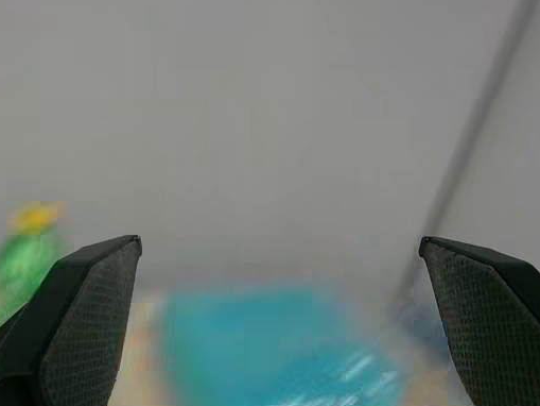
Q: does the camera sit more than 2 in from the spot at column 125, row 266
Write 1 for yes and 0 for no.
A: 1
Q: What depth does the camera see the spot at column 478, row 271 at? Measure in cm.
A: It's about 8.1 cm away.
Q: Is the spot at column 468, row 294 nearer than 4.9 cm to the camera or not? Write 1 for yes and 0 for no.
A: 0
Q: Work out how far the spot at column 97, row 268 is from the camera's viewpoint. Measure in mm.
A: About 75 mm from the camera.
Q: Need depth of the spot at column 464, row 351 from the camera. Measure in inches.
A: It's roughly 3.4 in from the lens.
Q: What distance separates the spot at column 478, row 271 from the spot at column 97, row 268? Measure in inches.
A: I'd say 2.8 in.
